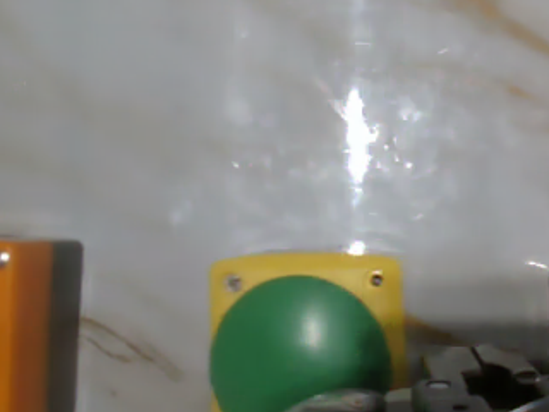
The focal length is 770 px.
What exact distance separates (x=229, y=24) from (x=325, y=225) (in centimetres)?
10.0

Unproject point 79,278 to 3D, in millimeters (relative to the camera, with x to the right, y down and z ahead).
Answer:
(-86, 32, 354)

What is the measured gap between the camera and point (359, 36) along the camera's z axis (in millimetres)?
341

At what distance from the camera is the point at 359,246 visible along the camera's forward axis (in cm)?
34.0

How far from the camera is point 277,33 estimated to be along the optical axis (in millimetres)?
346

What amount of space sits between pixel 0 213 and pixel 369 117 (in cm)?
17.0

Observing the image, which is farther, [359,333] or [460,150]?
[460,150]

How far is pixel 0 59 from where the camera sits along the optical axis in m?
0.362

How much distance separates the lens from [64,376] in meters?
0.354

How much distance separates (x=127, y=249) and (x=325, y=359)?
0.131 metres

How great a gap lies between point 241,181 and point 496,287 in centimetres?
12.2

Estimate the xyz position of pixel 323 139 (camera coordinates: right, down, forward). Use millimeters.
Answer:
(22, -29, 343)

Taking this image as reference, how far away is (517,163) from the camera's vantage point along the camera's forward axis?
0.332 m

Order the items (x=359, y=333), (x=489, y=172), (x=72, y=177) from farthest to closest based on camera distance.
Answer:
(x=72, y=177) > (x=489, y=172) > (x=359, y=333)

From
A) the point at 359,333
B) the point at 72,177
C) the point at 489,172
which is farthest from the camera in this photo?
the point at 72,177

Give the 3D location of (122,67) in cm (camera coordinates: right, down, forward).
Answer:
(-6.8, -6.2, 35.5)

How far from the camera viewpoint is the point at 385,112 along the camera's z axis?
13.36 inches

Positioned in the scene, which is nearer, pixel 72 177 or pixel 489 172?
pixel 489 172

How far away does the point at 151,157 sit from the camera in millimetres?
352

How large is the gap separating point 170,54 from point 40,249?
0.342 feet

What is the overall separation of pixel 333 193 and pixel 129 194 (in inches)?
3.59

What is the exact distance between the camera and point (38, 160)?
35.9cm
